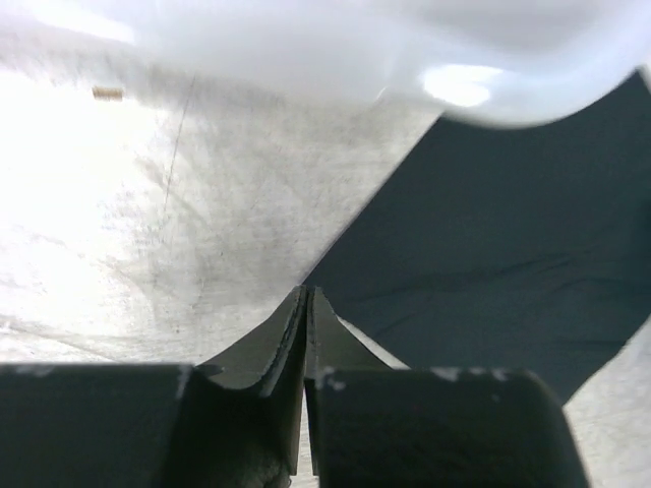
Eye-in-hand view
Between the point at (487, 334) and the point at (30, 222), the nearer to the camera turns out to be the point at (30, 222).
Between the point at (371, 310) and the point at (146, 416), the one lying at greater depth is the point at (371, 310).
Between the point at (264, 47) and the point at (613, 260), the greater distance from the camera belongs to the point at (613, 260).
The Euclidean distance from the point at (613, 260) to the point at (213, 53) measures 25.0 cm.
